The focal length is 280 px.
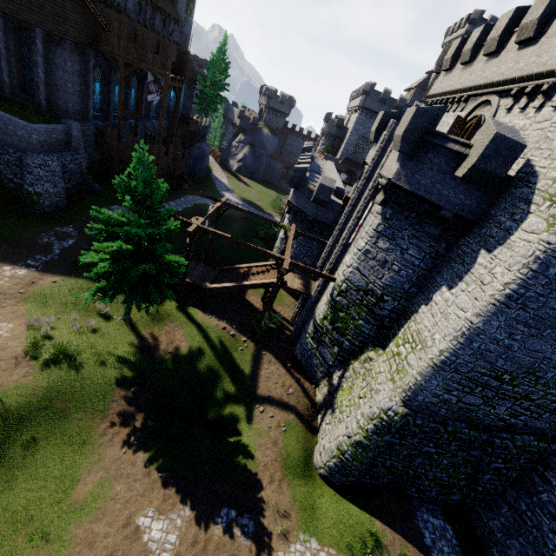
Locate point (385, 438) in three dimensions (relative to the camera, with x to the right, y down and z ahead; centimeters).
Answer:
(507, 758, 1315)

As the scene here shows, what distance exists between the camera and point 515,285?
975cm

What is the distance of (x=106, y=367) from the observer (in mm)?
15117

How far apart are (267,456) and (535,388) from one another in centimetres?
1263

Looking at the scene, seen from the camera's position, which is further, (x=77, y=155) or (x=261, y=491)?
(x=77, y=155)

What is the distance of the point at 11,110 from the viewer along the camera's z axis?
21.8 meters

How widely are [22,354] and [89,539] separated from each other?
9127 mm

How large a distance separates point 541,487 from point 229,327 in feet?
60.8

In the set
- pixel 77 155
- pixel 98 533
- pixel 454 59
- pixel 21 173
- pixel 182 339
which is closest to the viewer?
pixel 98 533

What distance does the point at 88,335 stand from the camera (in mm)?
16406

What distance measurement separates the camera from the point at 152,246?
14.1 meters

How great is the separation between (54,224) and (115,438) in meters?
17.8

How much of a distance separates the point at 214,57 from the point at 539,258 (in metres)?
49.7

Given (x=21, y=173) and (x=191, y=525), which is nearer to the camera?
(x=191, y=525)

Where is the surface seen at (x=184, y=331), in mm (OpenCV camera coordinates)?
(-6283, 3595, 18703)

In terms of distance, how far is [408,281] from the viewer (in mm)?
14680

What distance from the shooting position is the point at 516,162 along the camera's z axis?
37.8 feet

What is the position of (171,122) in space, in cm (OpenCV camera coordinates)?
(-1560, -2273, 4075)

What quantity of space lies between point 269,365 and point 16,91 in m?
31.0

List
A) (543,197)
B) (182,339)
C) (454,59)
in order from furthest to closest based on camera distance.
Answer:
(454,59), (182,339), (543,197)

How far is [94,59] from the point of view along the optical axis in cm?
2442

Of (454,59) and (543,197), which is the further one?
(454,59)

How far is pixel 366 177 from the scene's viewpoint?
18641 mm
